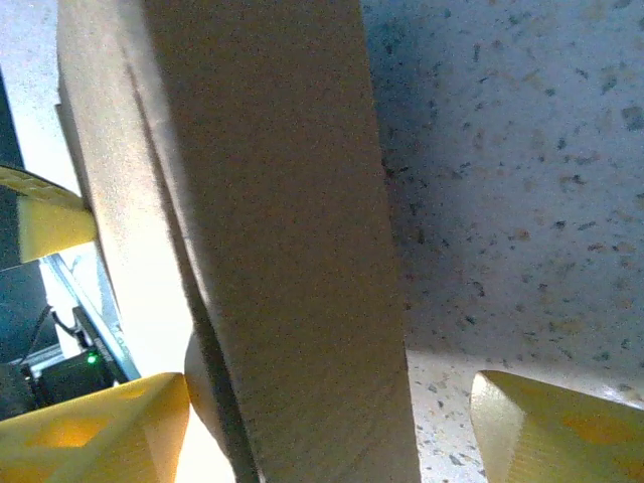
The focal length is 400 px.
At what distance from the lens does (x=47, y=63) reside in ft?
1.107

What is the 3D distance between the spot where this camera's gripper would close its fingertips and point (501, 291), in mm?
52

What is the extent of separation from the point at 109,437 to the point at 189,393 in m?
0.029

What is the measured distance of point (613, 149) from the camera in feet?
0.258

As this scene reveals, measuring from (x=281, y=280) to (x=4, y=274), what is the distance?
0.801 meters

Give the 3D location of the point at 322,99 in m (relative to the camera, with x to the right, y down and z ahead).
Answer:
(0.000, -0.025, 0.068)

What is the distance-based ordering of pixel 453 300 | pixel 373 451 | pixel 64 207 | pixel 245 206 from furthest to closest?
pixel 64 207 → pixel 453 300 → pixel 373 451 → pixel 245 206

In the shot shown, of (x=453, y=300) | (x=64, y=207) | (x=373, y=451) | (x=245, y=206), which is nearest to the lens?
(x=245, y=206)

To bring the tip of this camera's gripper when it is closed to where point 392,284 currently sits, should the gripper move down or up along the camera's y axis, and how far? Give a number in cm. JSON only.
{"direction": "up", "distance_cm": 2.6}

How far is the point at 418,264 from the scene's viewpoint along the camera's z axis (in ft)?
0.395

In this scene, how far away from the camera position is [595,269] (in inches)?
3.42

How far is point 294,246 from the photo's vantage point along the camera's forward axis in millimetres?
68

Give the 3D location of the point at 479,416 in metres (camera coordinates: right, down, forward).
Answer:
(0.036, 0.039, 0.089)

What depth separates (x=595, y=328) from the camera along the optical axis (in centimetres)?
9.0

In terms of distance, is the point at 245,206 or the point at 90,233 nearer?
the point at 245,206

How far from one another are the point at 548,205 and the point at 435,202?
0.029 m

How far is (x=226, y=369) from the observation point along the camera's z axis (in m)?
0.066

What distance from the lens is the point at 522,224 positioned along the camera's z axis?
95 mm

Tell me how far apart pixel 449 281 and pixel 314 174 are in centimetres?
6.4

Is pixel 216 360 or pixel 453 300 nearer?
pixel 216 360

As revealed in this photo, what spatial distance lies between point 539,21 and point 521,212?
4.1cm

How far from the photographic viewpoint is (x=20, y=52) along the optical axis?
389 millimetres

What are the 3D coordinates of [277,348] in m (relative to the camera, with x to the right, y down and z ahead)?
(-0.008, 0.018, 0.069)

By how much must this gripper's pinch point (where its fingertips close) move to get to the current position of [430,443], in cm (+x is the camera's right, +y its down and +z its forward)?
(3.6, 3.5, 4.5)

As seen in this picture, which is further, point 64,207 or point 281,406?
point 64,207

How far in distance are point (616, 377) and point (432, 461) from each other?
0.074 m

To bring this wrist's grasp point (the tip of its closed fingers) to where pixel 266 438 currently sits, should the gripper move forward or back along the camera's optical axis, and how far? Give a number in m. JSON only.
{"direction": "back", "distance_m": 0.022}
